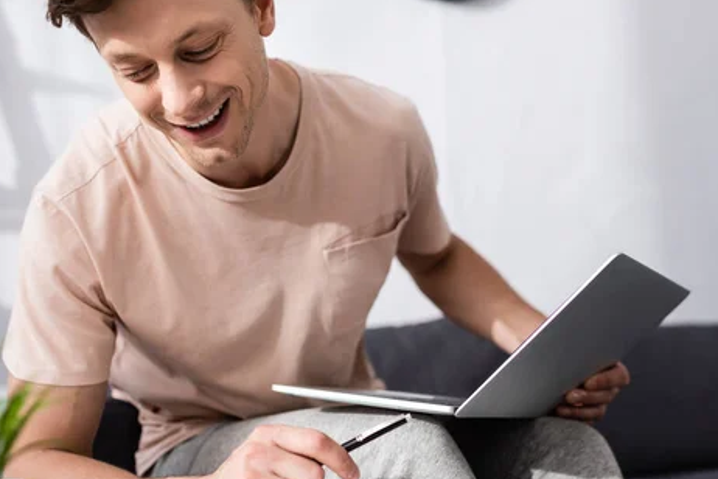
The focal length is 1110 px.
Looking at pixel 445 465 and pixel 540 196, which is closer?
pixel 445 465

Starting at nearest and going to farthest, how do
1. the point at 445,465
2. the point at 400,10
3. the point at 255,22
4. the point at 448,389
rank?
the point at 445,465 → the point at 255,22 → the point at 448,389 → the point at 400,10

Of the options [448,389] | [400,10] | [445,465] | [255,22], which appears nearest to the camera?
[445,465]

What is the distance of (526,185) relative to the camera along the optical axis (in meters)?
2.90

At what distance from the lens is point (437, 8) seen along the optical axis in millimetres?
2875

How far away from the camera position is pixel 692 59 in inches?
120

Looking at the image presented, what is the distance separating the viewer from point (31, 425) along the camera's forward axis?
135 centimetres

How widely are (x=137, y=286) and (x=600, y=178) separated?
179 centimetres

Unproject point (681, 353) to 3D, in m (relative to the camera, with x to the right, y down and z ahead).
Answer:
(0.73, 0.26, 2.53)

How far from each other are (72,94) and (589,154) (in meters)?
1.34

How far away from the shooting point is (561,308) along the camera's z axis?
1140 mm

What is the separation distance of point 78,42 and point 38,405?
200 centimetres

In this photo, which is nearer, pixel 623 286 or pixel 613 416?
pixel 623 286

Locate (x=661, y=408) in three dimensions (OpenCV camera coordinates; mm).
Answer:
(666, 372, 2461)

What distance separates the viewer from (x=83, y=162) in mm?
1425

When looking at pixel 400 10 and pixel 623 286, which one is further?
pixel 400 10

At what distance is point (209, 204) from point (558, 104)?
167 centimetres

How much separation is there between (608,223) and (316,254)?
1610 mm

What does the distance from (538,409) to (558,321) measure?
10.0 inches

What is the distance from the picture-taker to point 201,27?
49.9 inches

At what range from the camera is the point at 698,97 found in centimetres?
305

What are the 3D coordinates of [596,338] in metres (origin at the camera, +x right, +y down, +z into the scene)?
(0.28, 0.12, 1.33)

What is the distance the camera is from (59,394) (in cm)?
137
